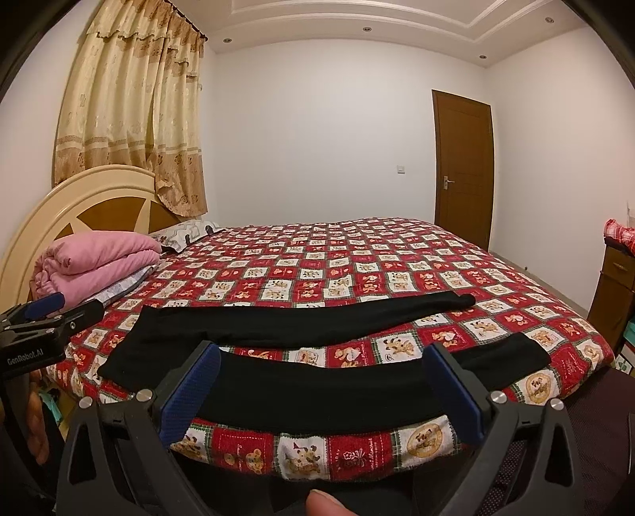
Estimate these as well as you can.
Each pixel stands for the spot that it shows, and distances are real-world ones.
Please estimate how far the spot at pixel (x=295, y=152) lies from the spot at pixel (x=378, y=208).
108cm
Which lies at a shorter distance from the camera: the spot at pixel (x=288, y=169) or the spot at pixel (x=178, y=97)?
The spot at pixel (x=178, y=97)
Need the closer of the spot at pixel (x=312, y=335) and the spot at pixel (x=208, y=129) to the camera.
The spot at pixel (x=312, y=335)
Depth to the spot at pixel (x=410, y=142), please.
230cm
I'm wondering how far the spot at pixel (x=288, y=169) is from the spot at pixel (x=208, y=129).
105cm
